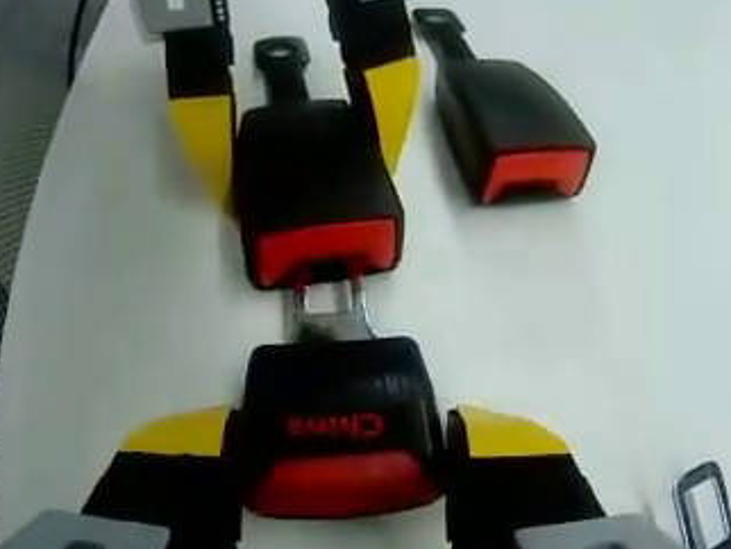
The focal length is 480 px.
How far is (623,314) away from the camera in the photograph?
163 mm

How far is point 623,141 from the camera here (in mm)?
217

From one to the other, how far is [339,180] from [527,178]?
0.244 feet

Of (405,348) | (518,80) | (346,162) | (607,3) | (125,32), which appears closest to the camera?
(405,348)

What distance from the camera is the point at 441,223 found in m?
0.181

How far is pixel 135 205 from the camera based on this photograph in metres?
0.176

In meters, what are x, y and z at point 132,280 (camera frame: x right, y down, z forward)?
(-0.082, 0.004, 0.157)

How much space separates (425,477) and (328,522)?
3.3 cm

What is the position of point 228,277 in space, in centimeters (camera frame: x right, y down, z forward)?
(-4.7, 0.2, 16.1)

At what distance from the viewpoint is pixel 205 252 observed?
16.6cm

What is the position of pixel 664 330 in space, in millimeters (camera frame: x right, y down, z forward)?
(115, 25, 160)

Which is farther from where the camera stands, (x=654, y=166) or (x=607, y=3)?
(x=607, y=3)

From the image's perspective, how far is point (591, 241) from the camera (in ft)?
0.595

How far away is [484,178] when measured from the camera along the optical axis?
17.3cm

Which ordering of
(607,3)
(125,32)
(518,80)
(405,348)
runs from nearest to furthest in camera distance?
(405,348), (518,80), (125,32), (607,3)

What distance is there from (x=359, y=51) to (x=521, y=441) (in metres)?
0.132

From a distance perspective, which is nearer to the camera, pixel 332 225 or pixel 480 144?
pixel 332 225

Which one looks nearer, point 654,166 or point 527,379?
point 527,379

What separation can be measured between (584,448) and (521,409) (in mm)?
26

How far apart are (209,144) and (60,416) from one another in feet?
0.344

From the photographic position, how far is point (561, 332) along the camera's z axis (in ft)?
0.519

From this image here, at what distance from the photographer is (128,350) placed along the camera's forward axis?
0.142m

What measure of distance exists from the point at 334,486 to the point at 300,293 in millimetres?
64
